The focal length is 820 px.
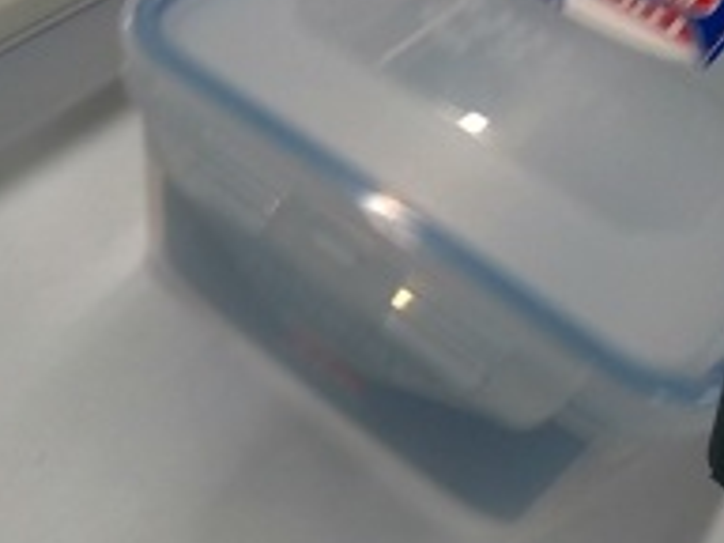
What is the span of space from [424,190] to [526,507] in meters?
0.080

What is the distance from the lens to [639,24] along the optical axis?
0.171 meters

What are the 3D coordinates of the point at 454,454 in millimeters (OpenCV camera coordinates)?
(20, 40, 180)

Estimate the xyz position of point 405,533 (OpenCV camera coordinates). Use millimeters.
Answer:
(9, 54, 168)

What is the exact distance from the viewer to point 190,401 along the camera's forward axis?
0.578ft

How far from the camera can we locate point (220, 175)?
0.471 ft

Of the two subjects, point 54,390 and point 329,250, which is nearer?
point 329,250

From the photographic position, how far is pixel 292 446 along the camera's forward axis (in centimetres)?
17.5

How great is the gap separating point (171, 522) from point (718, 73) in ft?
0.453

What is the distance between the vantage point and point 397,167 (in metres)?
0.135

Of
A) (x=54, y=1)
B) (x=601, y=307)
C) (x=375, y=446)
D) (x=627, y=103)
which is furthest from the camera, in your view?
(x=54, y=1)

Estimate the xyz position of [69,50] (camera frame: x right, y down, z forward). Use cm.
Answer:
(-8.6, -6.5, 23.7)

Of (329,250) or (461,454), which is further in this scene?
(461,454)

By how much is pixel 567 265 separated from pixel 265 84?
0.057 metres

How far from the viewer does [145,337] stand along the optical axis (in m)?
0.184

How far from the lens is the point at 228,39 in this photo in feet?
0.473

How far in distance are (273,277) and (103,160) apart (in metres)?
0.083

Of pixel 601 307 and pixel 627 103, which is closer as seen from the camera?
pixel 601 307

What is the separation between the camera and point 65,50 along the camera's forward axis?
0.777 feet

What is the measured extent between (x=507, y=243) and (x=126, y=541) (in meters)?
0.092

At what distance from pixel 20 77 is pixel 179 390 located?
11.0cm

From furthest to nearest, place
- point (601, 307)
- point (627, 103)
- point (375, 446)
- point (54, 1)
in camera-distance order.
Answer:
point (54, 1)
point (375, 446)
point (627, 103)
point (601, 307)

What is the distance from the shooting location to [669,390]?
0.396ft
